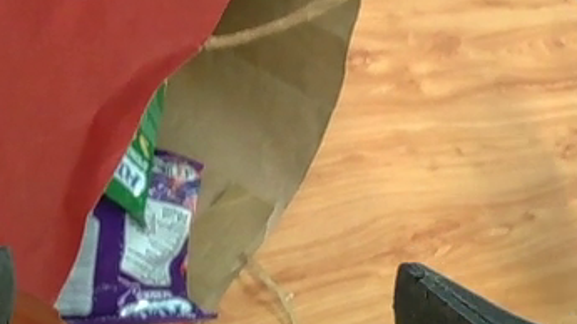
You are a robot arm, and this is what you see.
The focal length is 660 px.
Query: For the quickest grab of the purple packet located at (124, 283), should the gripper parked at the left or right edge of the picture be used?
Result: left
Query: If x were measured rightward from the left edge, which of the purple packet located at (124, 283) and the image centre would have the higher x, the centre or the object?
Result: the centre
